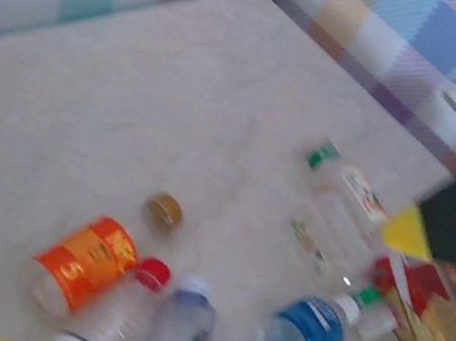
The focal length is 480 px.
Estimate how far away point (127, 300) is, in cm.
41.7
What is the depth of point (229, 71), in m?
0.697
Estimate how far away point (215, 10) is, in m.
0.775
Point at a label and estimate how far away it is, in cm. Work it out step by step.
Pixel: (94, 256)
Opposite edges: (56, 282), (127, 234)
Size in pixels = sqrt((127 - 56)^2 + (282 - 234)^2) = 86 px
Actual size ≈ 7.2 cm
Depth = focal length * actual size / size in pixels = 480 * 7.2 / 86 = 40.2 cm
